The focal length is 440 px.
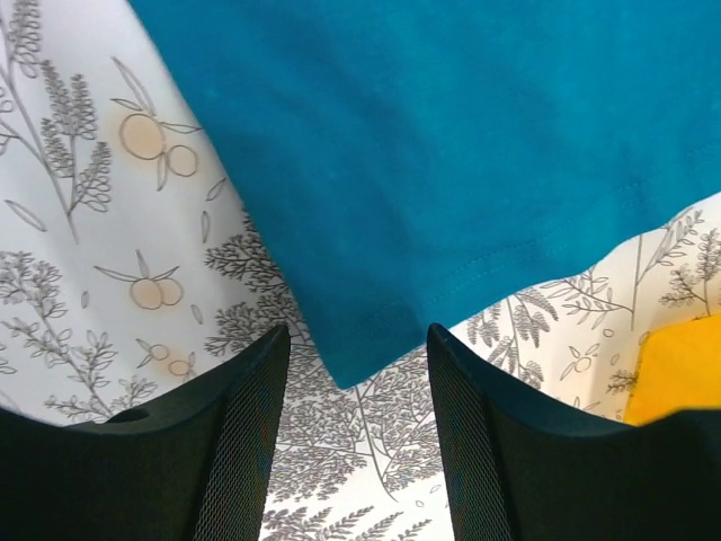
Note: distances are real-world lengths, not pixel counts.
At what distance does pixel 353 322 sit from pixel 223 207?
0.186 ft

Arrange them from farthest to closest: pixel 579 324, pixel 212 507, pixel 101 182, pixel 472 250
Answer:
pixel 579 324
pixel 472 250
pixel 101 182
pixel 212 507

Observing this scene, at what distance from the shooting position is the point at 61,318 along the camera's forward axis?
13.3cm

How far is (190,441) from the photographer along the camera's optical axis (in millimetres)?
64

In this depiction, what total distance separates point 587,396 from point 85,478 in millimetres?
211

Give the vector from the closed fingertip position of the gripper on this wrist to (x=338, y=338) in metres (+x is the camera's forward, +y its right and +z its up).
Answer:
(0.005, -0.006, -0.003)

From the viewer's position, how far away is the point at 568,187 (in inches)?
5.56

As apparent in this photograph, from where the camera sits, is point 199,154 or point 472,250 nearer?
point 199,154

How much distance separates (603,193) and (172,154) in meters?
0.133

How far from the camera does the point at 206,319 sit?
14.3 centimetres

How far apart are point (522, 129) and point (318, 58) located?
0.062m

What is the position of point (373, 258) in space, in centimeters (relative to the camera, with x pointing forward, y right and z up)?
(14.0, 0.4, 0.5)

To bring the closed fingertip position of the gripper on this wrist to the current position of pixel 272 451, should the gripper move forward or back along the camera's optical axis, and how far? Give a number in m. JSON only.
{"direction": "back", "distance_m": 0.031}

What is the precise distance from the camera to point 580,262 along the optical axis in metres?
0.154

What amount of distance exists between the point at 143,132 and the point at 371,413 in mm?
129

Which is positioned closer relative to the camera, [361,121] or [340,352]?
[361,121]

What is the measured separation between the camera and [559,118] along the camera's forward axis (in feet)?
0.424

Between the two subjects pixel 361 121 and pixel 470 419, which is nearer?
pixel 470 419

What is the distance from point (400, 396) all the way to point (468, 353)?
0.072 m

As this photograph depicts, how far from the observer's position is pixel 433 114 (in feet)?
0.399

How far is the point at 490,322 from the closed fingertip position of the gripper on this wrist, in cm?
5.5

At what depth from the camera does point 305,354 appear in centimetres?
15.9

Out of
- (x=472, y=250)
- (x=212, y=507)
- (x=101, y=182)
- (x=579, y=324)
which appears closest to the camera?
(x=212, y=507)

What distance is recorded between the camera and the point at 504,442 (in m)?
0.066

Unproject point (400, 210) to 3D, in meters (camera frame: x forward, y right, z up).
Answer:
(0.133, 0.012, 0.020)

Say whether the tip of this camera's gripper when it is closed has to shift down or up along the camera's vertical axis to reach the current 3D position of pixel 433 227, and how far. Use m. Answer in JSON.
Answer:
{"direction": "up", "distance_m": 0.034}

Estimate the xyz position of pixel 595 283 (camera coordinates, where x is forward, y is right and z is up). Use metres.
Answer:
(0.170, 0.091, -0.003)
